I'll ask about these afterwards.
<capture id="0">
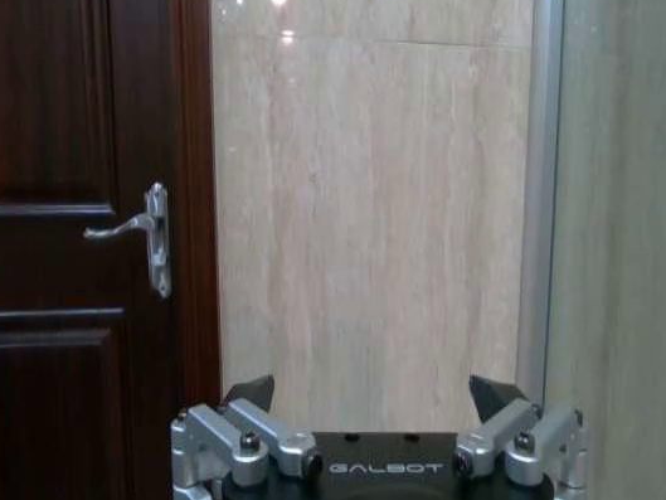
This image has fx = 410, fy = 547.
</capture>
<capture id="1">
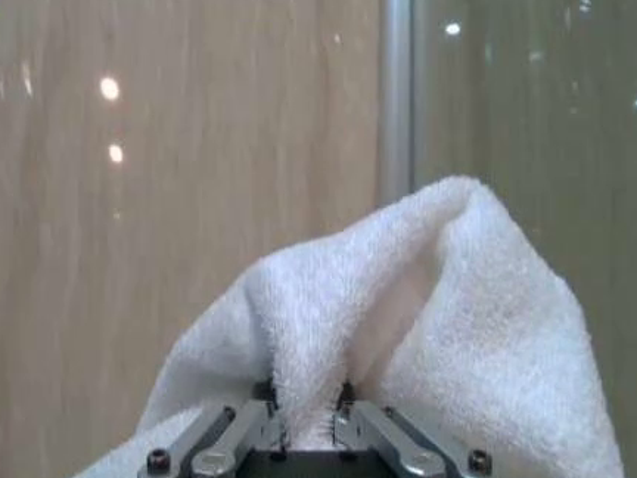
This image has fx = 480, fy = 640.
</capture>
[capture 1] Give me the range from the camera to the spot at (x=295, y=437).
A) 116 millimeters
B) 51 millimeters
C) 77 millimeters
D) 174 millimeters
D

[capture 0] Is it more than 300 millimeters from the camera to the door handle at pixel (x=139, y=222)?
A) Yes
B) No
A

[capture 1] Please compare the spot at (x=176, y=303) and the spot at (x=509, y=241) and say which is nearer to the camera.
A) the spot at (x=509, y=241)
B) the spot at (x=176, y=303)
A

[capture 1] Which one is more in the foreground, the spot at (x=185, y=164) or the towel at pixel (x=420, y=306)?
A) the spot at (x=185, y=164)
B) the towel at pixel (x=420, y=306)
B

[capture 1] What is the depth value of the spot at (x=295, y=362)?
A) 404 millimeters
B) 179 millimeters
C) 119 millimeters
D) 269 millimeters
B

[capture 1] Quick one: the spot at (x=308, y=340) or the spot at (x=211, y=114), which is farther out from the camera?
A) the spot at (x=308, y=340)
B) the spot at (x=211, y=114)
B

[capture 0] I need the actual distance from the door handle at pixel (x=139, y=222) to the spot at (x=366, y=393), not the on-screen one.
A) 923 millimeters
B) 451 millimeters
B

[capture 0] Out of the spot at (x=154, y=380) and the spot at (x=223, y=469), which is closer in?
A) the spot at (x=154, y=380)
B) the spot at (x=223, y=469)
B

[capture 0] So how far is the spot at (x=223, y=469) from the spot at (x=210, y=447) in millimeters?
12 millimeters

